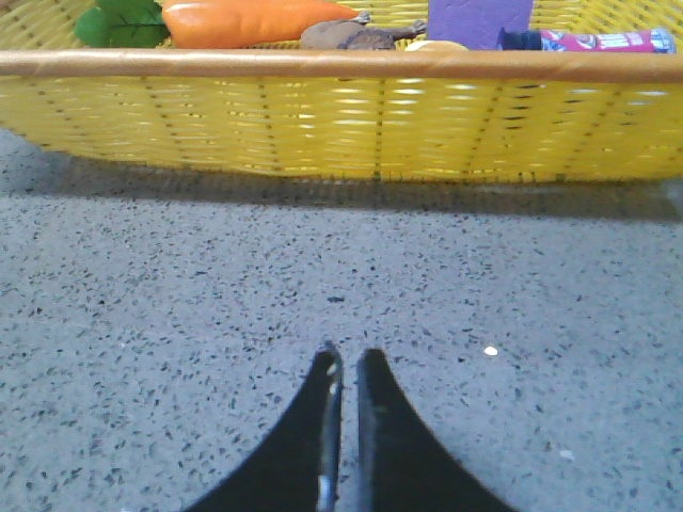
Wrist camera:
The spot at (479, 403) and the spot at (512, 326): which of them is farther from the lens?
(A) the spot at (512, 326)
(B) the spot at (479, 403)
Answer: (A) the spot at (512, 326)
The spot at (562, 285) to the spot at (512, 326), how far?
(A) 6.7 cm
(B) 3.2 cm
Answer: (B) 3.2 cm
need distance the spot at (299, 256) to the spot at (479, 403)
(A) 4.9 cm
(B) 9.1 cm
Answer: (B) 9.1 cm
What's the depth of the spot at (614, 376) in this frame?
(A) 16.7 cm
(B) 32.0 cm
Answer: (A) 16.7 cm
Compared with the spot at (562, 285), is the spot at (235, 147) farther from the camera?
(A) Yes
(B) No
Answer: (A) Yes
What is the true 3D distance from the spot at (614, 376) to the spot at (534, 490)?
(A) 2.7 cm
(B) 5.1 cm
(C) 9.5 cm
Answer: (B) 5.1 cm
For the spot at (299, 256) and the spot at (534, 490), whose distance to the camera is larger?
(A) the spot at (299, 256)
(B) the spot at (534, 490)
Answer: (A) the spot at (299, 256)
